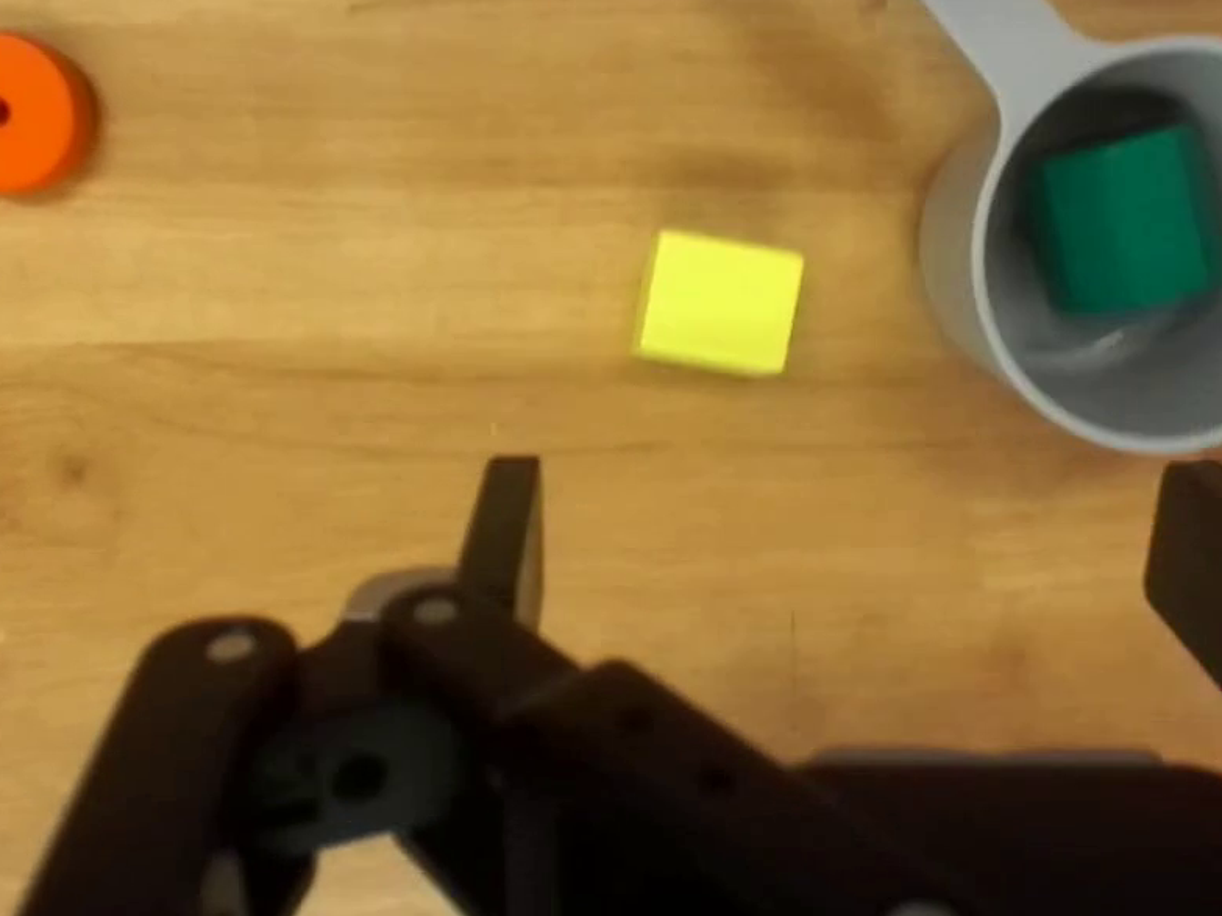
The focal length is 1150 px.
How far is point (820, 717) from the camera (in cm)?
30.7
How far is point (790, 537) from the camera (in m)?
0.299
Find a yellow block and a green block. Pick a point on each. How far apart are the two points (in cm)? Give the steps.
Yellow block: at (720, 301), depth: about 26.0 cm
Green block: at (1129, 220), depth: about 25.2 cm
Offset across the image: about 9.1 cm
Depth offset = 26.0 - 25.2 = 0.8 cm
Distance = sqrt(offset across the image^2 + depth offset^2) = sqrt(9.1^2 + 0.8^2) = 9.1 cm
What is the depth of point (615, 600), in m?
0.298
